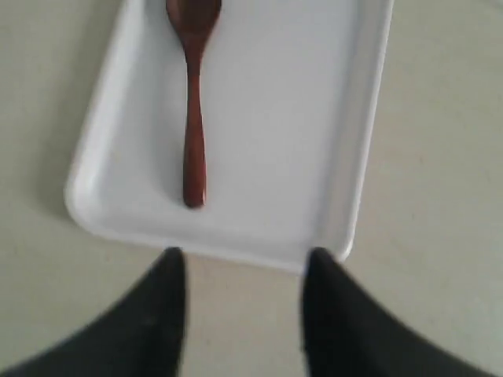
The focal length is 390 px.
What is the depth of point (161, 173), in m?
0.272
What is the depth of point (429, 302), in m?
0.292
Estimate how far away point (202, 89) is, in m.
0.288
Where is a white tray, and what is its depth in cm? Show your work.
Position in the image: (292, 67)
Edge pixels: (94, 93), (369, 140)
Span in the image = √((369 - 94)² + (140 - 93)²) = 279 px
Actual span ≈ 20.2 cm
Distance from the camera = focal length · actual span / span in the image = 390 · 20.2 / 279 = 28.2 cm
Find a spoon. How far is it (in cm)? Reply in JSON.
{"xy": [192, 17], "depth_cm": 28.4}
